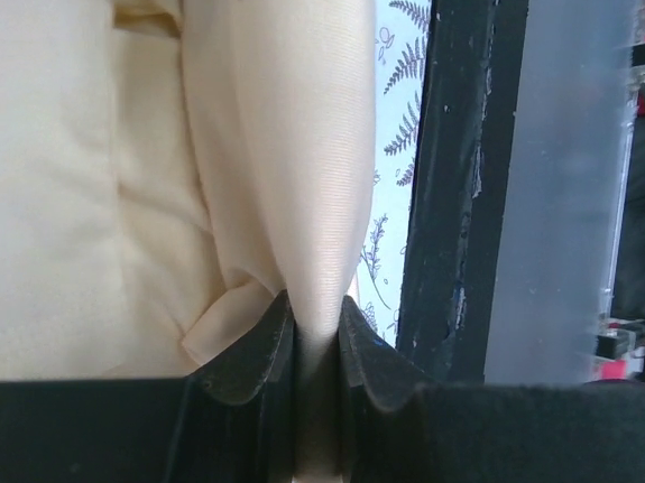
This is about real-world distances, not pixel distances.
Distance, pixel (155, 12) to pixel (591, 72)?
19.8 inches
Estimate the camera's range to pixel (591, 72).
18.9 inches
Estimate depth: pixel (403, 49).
9.1 inches
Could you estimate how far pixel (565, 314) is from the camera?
19.3 inches
